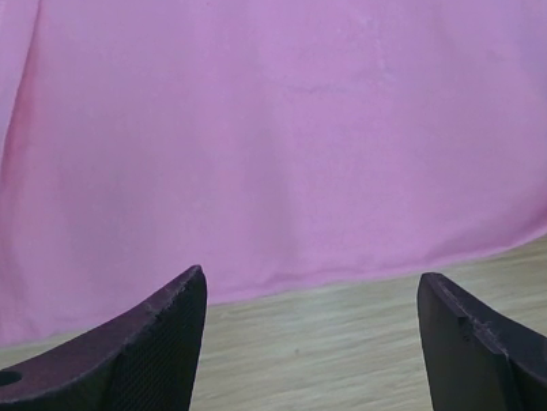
does pixel x=121, y=296 sit further than 25 inches away from the lens
Yes or no? Answer: no
Determine the distance from pixel x=121, y=296 to pixel x=195, y=80. Answer: Roughly 5.1 inches in a straight line.
So which is further, pixel x=531, y=359 or pixel x=195, y=80? Answer: Pixel x=195, y=80 is deeper.
Kindly provide the distance between pixel x=41, y=336 and pixel x=377, y=393. Answer: My estimate is 7.9 inches.
